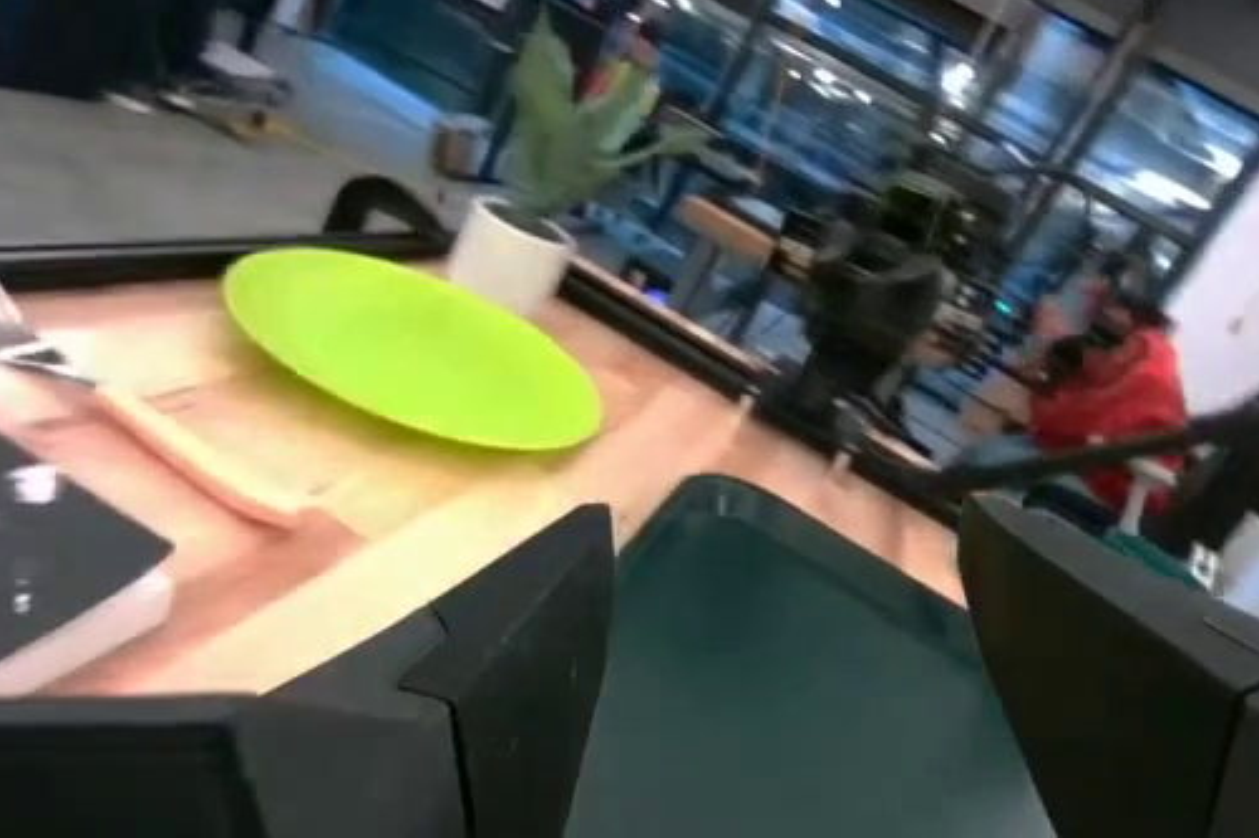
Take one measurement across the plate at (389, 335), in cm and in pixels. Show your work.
Actual size ≈ 25.3 cm
Edge pixels: (224, 279), (600, 416)
Size in pixels = sqrt((600 - 224)^2 + (416 - 279)^2) = 400 px
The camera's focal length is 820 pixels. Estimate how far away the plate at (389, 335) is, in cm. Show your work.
Distance from the camera = focal length * actual size / size in pixels = 820 * 25.3 / 400 = 51.9 cm
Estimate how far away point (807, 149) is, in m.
4.428
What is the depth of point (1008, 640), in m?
0.090
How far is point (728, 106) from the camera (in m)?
4.469
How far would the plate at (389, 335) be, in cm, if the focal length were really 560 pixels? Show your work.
Distance from the camera = focal length * actual size / size in pixels = 560 * 25.3 / 400 = 35.4 cm
